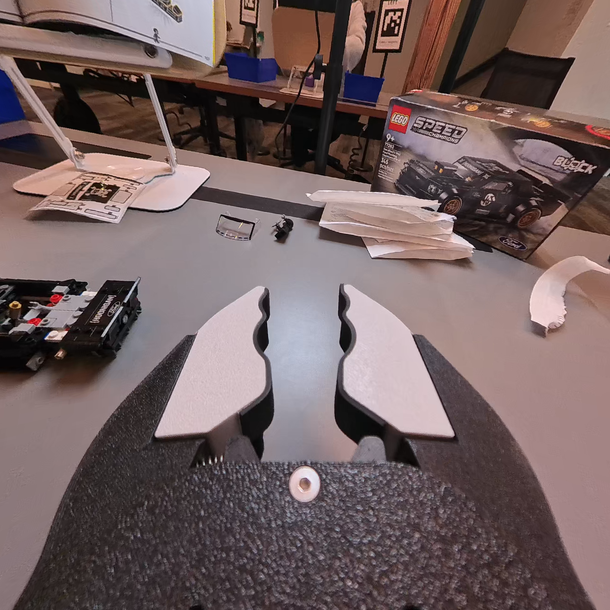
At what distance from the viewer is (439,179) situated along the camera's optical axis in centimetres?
37.5

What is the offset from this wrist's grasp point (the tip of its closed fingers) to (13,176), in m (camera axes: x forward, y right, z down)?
(0.226, -0.422, -0.178)

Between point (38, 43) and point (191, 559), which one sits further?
point (38, 43)

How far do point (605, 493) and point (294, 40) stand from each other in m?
1.80

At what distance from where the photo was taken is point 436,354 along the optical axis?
8.5cm

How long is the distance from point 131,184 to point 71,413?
1.094 ft

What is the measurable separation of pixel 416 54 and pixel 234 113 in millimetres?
1489

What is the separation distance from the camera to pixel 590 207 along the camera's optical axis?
2.73m

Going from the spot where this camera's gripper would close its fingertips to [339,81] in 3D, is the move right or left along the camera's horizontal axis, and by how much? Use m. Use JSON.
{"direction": "right", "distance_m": 0.059}

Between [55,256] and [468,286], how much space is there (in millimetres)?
456

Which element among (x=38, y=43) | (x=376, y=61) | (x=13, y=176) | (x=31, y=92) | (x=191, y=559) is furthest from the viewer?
(x=376, y=61)

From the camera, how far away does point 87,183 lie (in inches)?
13.63

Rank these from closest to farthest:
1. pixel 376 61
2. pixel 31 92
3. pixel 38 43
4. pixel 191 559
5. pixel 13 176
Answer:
pixel 191 559 < pixel 38 43 < pixel 31 92 < pixel 13 176 < pixel 376 61

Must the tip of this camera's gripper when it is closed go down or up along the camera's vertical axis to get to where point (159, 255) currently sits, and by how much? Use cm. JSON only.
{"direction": "up", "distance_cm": 4.6}

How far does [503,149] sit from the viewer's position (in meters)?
0.31

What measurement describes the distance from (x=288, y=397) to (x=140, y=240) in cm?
25.6

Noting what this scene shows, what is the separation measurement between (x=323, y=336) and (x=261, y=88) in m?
1.58

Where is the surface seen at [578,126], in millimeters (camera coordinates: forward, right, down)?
(282, 301, -196)

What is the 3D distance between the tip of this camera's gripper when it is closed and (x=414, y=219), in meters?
0.23

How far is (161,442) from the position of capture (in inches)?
2.40

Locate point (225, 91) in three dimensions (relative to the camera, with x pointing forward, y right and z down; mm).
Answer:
(1314, -409, -1099)

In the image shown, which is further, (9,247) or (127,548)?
(9,247)

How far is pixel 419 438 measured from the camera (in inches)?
2.42

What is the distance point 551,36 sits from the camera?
10.443 feet

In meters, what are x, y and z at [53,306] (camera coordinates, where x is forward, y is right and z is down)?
(0.197, -0.194, 0.001)

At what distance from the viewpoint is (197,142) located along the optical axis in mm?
2665
